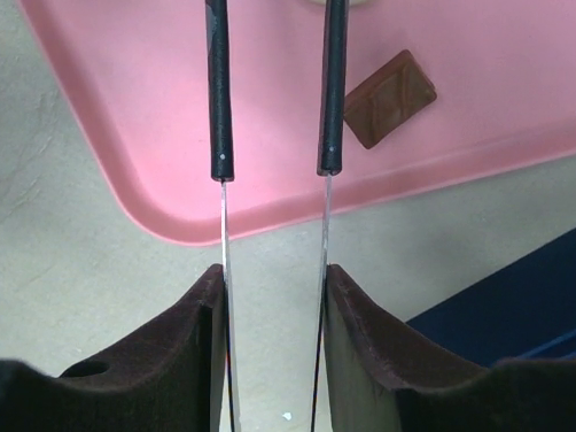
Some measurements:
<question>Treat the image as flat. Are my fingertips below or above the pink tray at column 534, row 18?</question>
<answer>Below.</answer>
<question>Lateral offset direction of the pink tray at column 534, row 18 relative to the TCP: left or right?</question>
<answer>Right.</answer>
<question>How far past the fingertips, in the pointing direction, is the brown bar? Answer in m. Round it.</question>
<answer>Approx. 0.07 m.</answer>
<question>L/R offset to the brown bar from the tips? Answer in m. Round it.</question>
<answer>0.04 m to the right.</answer>
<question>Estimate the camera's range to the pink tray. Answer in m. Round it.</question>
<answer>Approx. 0.18 m.</answer>
